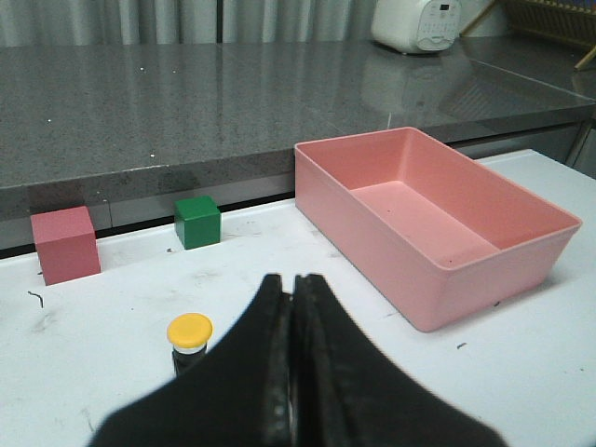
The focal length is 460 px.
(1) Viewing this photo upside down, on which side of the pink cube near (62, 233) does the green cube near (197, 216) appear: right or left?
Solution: left
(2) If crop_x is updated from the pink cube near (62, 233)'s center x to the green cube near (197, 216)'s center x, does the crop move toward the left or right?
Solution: right
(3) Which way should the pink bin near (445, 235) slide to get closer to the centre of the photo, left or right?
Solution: left
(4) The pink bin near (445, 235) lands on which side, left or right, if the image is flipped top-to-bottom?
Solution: right
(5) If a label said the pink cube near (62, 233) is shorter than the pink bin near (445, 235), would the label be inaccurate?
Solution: no
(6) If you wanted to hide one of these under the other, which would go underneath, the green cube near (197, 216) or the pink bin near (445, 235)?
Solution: the green cube
